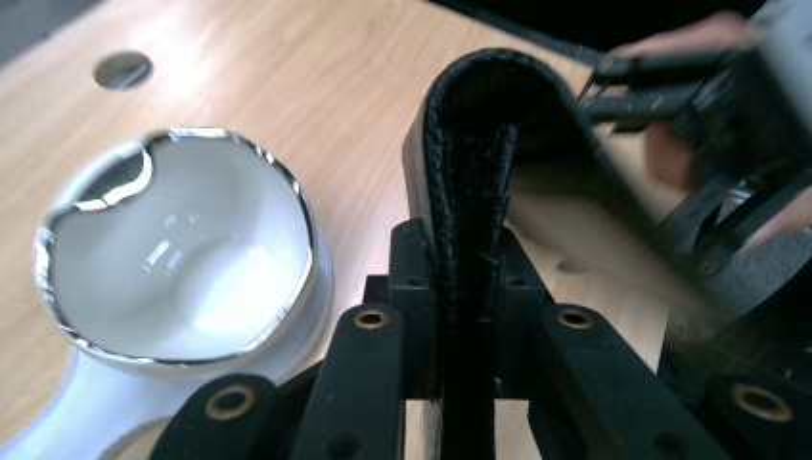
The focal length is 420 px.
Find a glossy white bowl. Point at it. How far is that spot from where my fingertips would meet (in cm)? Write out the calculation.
Where the fingertips would meet: at (443, 253), depth ≈ 11.2 cm
Glossy white bowl: at (184, 267), depth ≈ 27.7 cm
Ahead = object depth - fingertip depth = 27.7 - 11.2 = 16.5 cm
Right of the fingertips ≈ -15.8 cm
Down from the fingertips ≈ 1.9 cm
Total distance = √(ahead² + right² + down²) = √(16.5² + (-15.8)² + 1.9²) = 22.9 cm
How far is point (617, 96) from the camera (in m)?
0.213
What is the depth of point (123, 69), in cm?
37.6
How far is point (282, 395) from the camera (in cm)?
6.5
